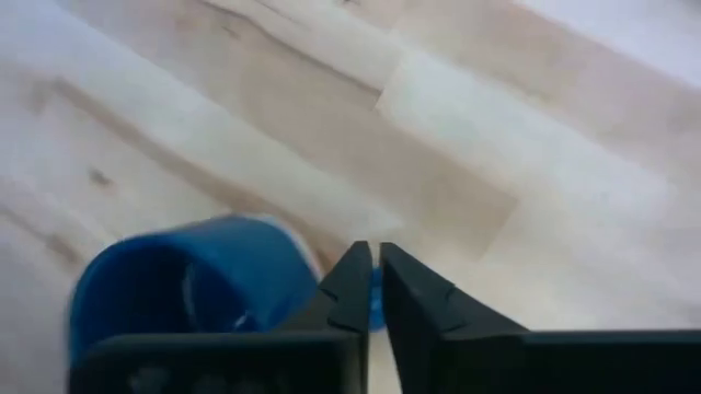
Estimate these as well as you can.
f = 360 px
the spot at <589, 111> vs the spot at <294, 58> nearer:
The spot at <589, 111>.
depth of the spot at <395, 269>:
8.4 centimetres.
the spot at <655, 116> observed depth:
17.9 centimetres.
